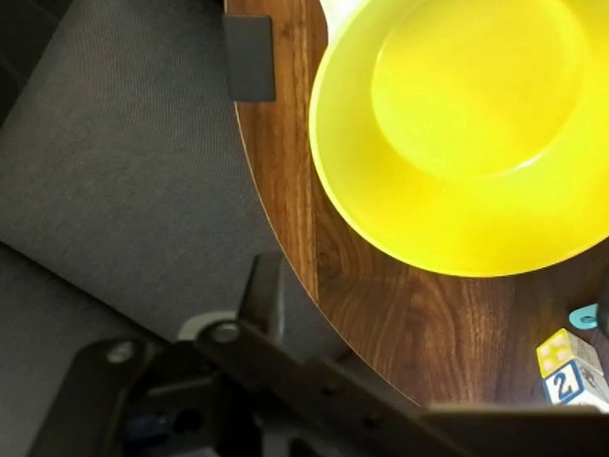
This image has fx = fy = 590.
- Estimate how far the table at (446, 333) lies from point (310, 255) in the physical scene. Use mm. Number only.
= 122
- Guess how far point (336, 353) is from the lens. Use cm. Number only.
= 136.8
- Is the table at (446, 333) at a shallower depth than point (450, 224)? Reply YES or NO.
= NO.
